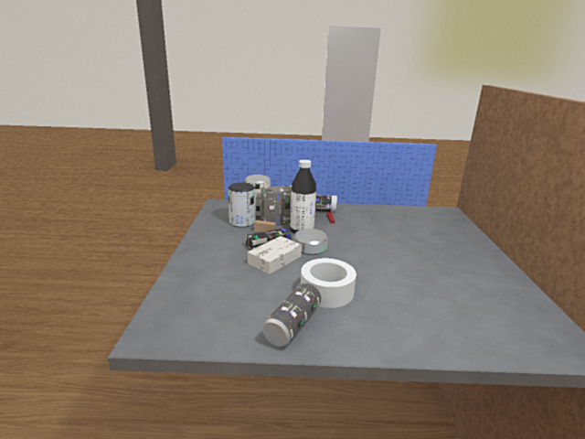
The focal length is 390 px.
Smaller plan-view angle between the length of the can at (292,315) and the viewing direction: 27°
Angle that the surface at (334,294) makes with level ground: 90°
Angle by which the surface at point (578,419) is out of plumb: 0°
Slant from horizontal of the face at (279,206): 90°
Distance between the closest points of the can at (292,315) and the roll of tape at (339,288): 0.006 m
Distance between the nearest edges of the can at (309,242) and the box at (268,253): 0.011 m
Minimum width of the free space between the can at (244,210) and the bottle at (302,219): 0.106 m
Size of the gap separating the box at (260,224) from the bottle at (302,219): 0.041 m
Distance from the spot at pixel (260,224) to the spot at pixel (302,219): 0.116 m
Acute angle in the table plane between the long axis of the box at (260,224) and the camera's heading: 76°
